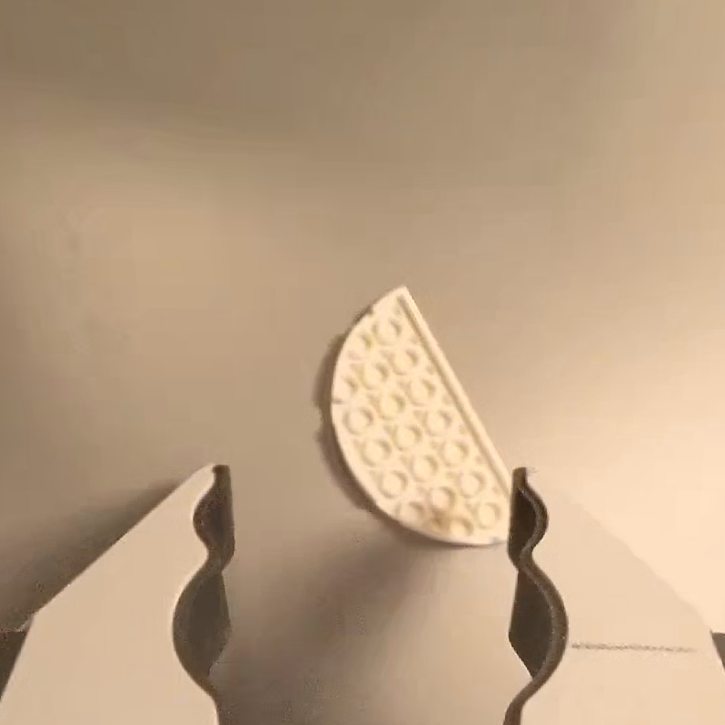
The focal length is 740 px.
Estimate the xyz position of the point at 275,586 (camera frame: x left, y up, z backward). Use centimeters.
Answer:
(1.9, -5.0, -15.3)

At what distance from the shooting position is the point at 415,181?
199mm

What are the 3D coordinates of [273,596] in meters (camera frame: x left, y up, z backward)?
(0.019, -0.052, -0.152)

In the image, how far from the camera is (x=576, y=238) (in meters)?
0.200

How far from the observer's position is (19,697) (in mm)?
77

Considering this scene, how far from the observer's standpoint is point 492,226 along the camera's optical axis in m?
0.198

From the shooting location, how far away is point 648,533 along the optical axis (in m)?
0.171

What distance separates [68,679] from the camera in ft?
0.260

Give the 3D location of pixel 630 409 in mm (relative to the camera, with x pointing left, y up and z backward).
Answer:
(-67, -14, -184)

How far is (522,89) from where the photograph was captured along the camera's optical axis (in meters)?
0.216

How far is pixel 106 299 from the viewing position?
174 mm

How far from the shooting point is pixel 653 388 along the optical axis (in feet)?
0.612
